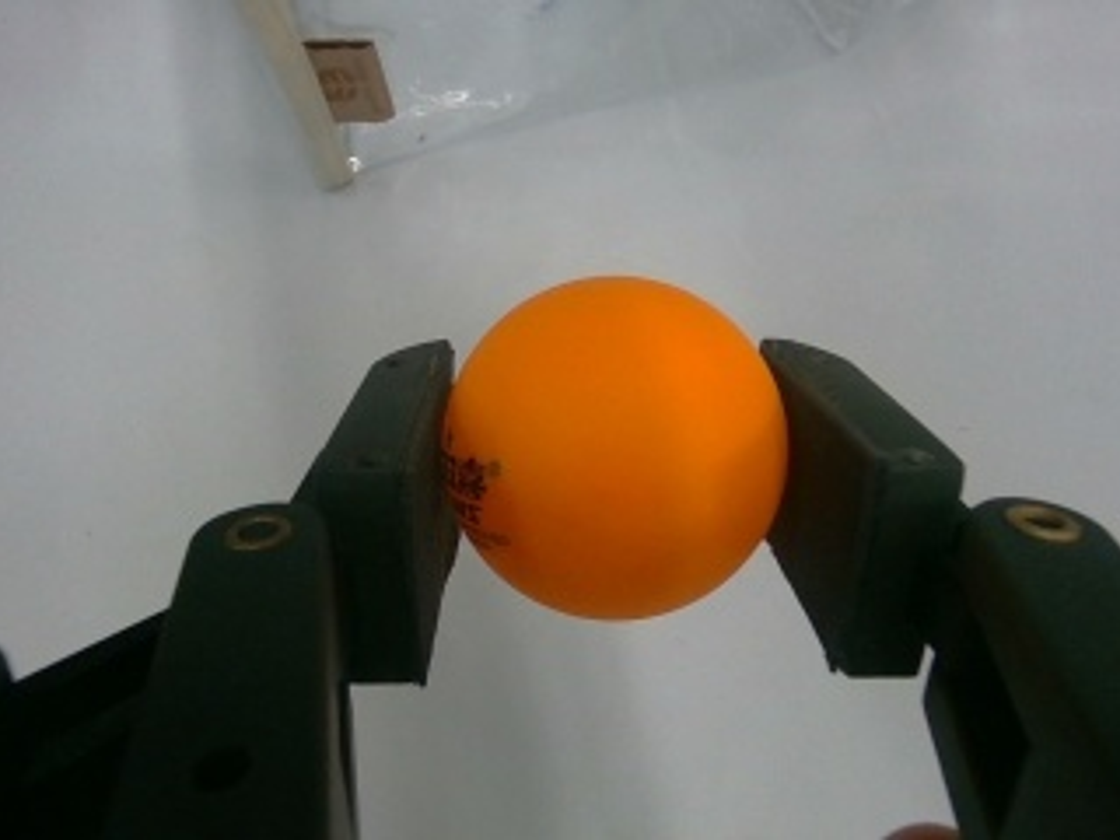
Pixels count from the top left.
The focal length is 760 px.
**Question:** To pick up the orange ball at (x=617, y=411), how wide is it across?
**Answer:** 4.1 cm

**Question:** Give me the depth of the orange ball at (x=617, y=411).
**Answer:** 8.5 cm

